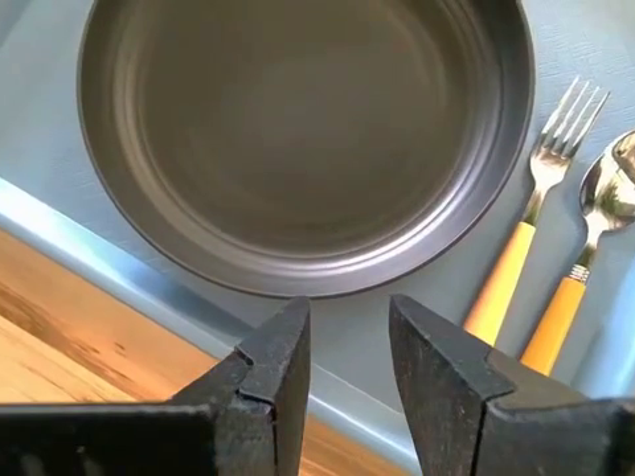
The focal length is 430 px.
Judging from the image, how far is the tray at (1, 158) from the plate at (306, 132) in mm? Reply in plain English.
It's about 197mm.
Please report the distance between the lens and the tray at (1, 158). Report lengths in mm. Reply in plain English.
The camera is 271mm from the tray at (1, 158).
How far is pixel (581, 58) from me, looking through this camera in mm? Reply in plain English.
Around 273mm.
Range to the plate at (306, 132) in mm? Reply in plain English.
Around 264mm.
What depth would a depth sensor at the camera report for pixel (605, 83) in mm? Reply in plain English.
Around 271mm.
Pixel (609, 327) is how far from the camera in mm? Reply in plain English.
The depth is 251mm.
How far is pixel (416, 179) from where the picture was taken in mm? Reply in plain English.
It's 258mm away.
What distance is there between pixel (416, 179) and pixel (533, 299) in mm? Reply in plain English.
Close to 101mm.
